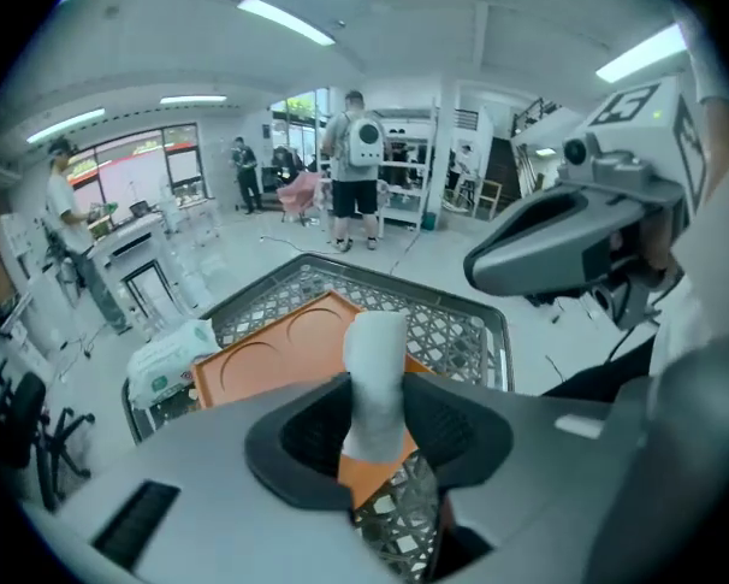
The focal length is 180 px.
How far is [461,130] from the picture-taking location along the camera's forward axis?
4.264m

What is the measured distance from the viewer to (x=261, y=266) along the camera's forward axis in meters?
1.857

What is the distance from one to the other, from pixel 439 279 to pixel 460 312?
142.5 centimetres

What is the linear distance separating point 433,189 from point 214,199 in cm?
506.0

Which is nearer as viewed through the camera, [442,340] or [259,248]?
[442,340]

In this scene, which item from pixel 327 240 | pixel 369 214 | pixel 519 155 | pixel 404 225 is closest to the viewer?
pixel 369 214

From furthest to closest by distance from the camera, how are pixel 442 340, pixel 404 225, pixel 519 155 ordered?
1. pixel 519 155
2. pixel 404 225
3. pixel 442 340

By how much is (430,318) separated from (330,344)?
245mm

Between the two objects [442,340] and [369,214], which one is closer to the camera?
[442,340]

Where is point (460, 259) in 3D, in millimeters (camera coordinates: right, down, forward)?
(1201, -405, 2084)

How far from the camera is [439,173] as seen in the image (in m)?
2.500

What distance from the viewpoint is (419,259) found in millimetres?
2048

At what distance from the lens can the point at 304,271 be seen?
51.8cm

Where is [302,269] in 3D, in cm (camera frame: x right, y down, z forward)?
(-18.5, -6.7, 52.5)

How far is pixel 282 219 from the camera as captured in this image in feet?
10.394

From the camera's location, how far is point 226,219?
131.69 inches

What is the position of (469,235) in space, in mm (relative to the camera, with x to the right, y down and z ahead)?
(1857, -996, 2824)

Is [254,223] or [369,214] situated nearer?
[369,214]

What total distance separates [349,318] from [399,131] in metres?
4.615

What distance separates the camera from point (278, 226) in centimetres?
286.3

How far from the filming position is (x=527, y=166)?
3.553 meters

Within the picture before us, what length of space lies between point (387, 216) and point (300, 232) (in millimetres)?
1474

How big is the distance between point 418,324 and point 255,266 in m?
2.014
